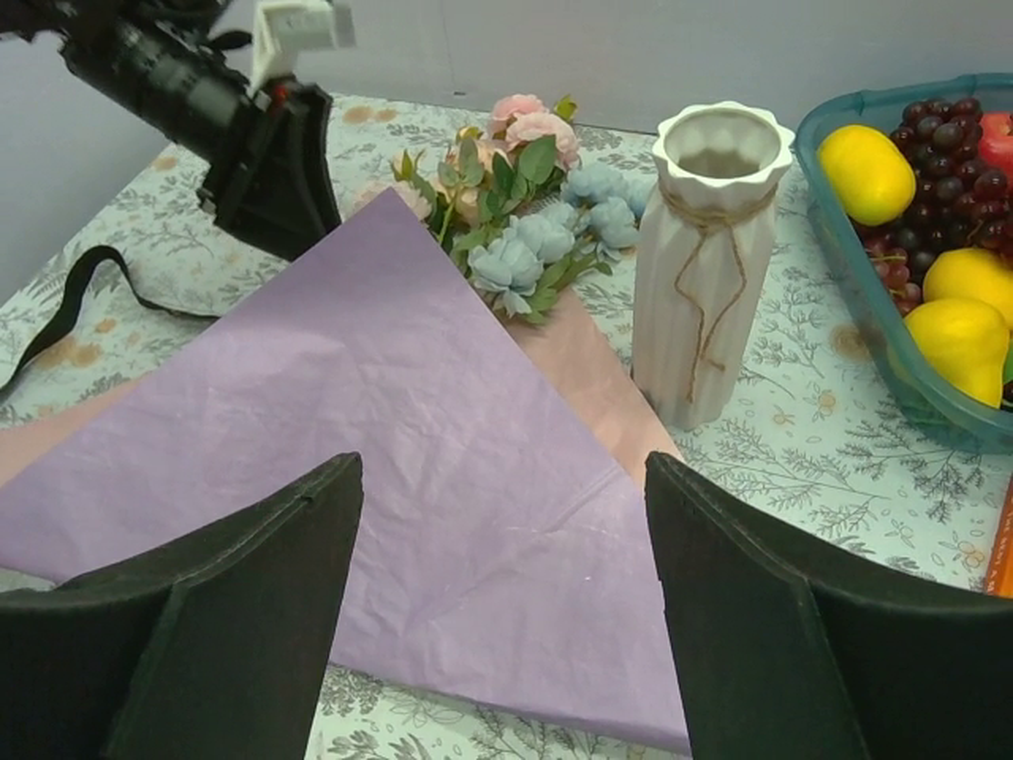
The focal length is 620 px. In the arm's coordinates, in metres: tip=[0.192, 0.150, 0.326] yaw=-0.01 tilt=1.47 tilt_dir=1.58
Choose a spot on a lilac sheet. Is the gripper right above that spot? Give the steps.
Lilac sheet: at (504, 589)
Where the gripper would land: (573, 680)
Error right in the picture ≈ -0.044 m
Error up in the picture ≈ 0.056 m
Picture right, in the arm's axes = (cos(yaw), sin(yaw)) = (cos(-0.01), sin(-0.01)) = (1.000, -0.010)
Picture up, in the arm's axes = (-sin(yaw), cos(yaw)) = (0.010, 1.000)
Move = error right × picture right + error up × picture up = -0.044 × (1.000, -0.010) + 0.056 × (0.010, 1.000) = (-0.043, 0.056) m
Goal = tip + move = (0.192, 0.150) + (-0.043, 0.056) = (0.149, 0.206) m
Length of the move = √((-0.043)² + 0.056²) = 0.071 m
Lined up (within 0.02 m)? 0.071 ≥ 0.02, so no
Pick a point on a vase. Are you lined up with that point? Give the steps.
Vase: at (722, 154)
Where the gripper would land: (573, 680)
Error right in the picture ≈ 0.110 m
Error up in the picture ≈ 0.239 m
Picture right, in the arm's axes = (cos(yaw), sin(yaw)) = (cos(-0.01), sin(-0.01)) = (1.000, -0.010)
Picture up, in the arm's axes = (-sin(yaw), cos(yaw)) = (0.010, 1.000)
Move = error right × picture right + error up × picture up = 0.110 × (1.000, -0.010) + 0.239 × (0.010, 1.000) = (0.112, 0.238) m
Goal = tip + move = (0.192, 0.150) + (0.112, 0.238) = (0.304, 0.388) m
Length of the move = √(0.112² + 0.238²) = 0.263 m
Lined up (within 0.02 m)? 0.263 ≥ 0.02, so no
